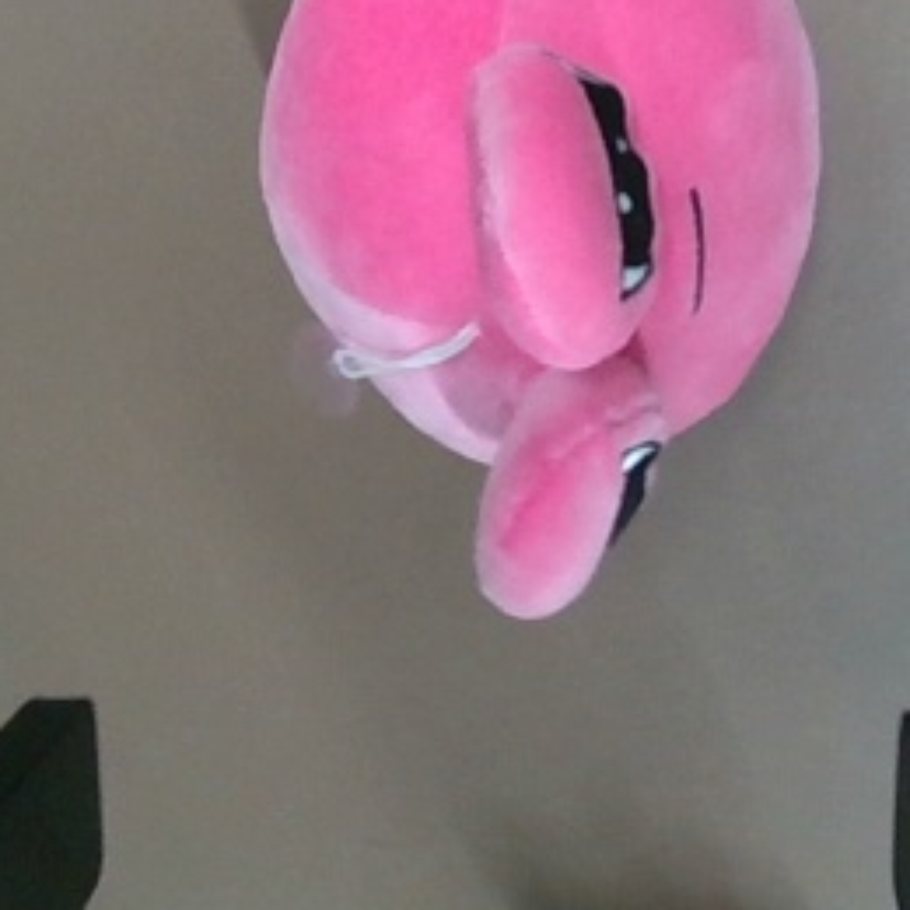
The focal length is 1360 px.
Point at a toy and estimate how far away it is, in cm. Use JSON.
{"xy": [544, 162], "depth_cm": 25.0}
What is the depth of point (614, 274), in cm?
26.0
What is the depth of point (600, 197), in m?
0.257
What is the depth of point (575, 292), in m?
0.255
